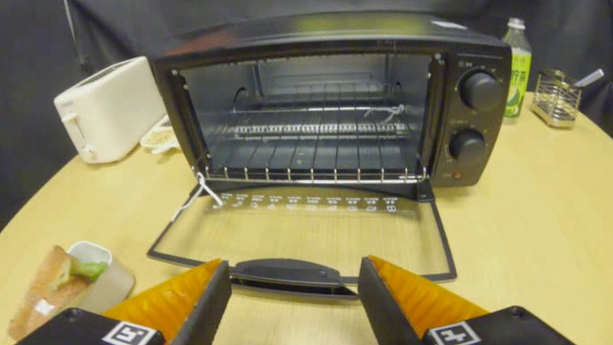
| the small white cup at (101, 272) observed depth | 20.9 cm |
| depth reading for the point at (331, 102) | 48.2 cm |
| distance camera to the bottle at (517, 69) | 34.4 cm |
